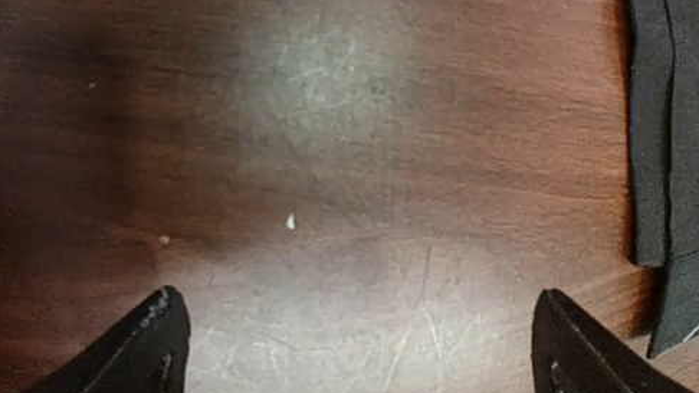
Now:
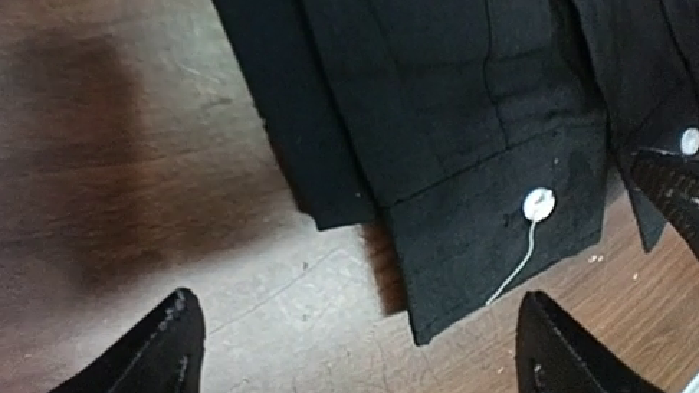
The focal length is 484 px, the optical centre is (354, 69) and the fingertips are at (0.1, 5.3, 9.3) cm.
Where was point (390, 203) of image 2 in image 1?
[674, 257]
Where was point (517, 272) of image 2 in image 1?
out of view
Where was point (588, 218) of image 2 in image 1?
out of view
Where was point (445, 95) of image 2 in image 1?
out of view
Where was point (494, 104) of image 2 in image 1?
out of view
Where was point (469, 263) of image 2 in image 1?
[687, 310]
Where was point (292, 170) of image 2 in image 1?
[638, 224]
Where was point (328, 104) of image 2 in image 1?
[665, 189]
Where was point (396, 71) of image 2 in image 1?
[695, 179]
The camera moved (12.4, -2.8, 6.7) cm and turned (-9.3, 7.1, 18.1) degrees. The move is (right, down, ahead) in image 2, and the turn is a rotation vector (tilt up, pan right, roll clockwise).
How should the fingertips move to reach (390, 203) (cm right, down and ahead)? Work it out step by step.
Match in image 1: (674, 257)
Lens distortion: too large to triangulate
Depth ≈ 12.9 cm
Right of the camera = (x - centre x) · depth / focal length = (390 - 354) · 12.9 / 484 = 1.0 cm
Down from the camera = (y - centre y) · depth / focal length = (203 - 69) · 12.9 / 484 = 3.6 cm
From the fingertips = (right, down, depth) - fingertips = (1.0, 3.6, 12.9) - (0.1, 5.3, 9.3) = (0.9, -1.7, 3.6) cm
Between the fingers? no
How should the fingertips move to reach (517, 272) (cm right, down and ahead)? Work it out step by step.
Match in image 1: out of view, so can't triangulate
Depth ≈ 15.0 cm
Right of the camera ≈ 5.6 cm
Down from the camera ≈ 7.0 cm
From the fingertips = (right, down, depth) - fingertips = (5.6, 7.0, 15.0) - (0.1, 5.3, 9.3) = (5.5, 1.7, 5.7) cm
Between the fingers? no
